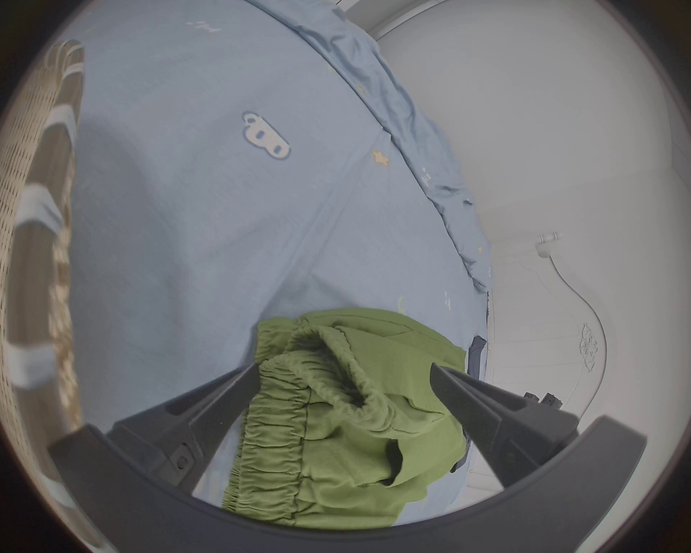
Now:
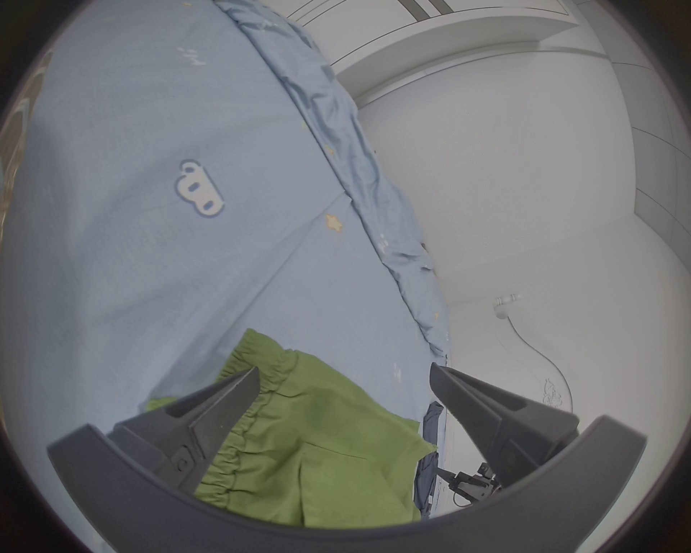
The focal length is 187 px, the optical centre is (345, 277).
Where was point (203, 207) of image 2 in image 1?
[274, 151]
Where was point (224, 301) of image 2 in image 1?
[311, 229]
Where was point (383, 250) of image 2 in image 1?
[427, 183]
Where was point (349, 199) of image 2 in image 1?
[388, 134]
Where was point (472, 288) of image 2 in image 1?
[513, 225]
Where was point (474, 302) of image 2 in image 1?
[515, 240]
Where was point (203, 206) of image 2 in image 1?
[273, 151]
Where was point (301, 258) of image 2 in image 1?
[362, 191]
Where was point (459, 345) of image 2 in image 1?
[500, 283]
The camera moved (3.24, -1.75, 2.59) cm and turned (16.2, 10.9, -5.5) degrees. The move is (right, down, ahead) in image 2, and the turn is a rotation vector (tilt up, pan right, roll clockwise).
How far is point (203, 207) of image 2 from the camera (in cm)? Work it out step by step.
Match in image 1: (274, 151)
Lens distortion: too large to triangulate
Depth ~ 11.6 cm
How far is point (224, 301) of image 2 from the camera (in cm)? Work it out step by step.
Match in image 1: (311, 229)
Lens distortion: too large to triangulate
Depth ~ 11.8 cm
